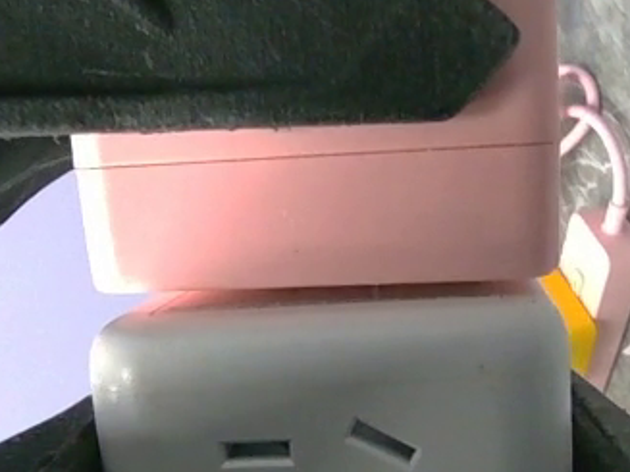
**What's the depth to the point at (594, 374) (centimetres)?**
48.2 centimetres or so.

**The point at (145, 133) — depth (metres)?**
Close to 0.102 metres.

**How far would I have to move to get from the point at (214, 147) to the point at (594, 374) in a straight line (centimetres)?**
Around 43.2 centimetres.

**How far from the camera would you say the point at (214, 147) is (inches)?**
4.0 inches.

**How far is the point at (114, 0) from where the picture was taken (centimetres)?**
Roughly 9.1 centimetres from the viewpoint.

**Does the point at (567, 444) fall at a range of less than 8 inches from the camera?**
Yes

